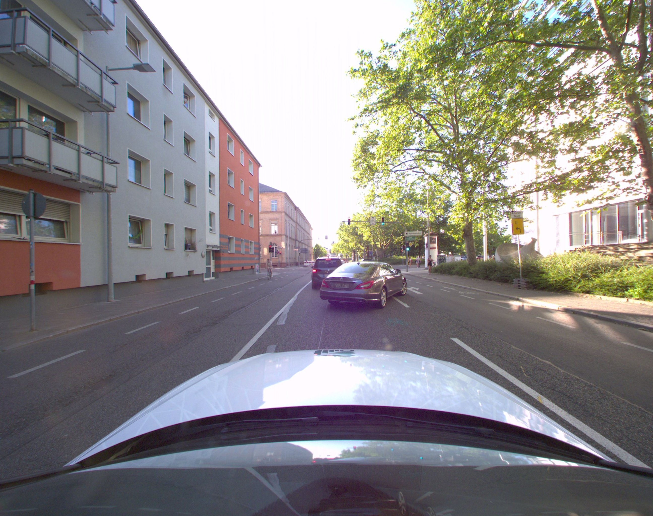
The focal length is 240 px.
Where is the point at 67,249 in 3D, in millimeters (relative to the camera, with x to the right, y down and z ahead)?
(-8426, -226, 7806)

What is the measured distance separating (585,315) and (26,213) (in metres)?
15.8

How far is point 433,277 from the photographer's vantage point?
18315mm

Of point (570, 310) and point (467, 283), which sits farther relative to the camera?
point (467, 283)

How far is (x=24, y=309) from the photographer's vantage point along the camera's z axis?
6841mm

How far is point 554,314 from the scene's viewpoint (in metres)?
6.60

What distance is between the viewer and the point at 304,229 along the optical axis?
230 feet

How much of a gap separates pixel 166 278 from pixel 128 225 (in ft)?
11.7

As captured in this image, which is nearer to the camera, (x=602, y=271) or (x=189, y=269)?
(x=602, y=271)

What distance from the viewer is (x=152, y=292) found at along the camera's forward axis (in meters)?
11.5

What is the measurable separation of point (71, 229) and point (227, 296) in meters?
5.52

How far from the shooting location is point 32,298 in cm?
702

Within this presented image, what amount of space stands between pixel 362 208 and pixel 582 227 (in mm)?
31214

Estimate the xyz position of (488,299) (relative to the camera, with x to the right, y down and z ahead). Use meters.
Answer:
(5.83, 1.56, 9.03)

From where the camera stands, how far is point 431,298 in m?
9.09

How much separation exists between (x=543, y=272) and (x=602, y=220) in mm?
18194

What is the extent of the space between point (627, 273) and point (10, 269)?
710 inches

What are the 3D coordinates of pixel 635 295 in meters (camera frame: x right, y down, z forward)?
(8.92, 1.13, 7.15)

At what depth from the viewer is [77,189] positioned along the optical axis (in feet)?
26.3

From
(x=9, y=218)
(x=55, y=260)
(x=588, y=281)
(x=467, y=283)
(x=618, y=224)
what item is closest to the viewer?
(x=9, y=218)

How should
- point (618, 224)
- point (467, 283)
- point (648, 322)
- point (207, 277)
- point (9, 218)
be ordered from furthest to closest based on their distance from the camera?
point (618, 224)
point (207, 277)
point (467, 283)
point (9, 218)
point (648, 322)

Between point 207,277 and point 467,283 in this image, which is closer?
point 467,283

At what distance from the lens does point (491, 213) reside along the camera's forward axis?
1832 cm
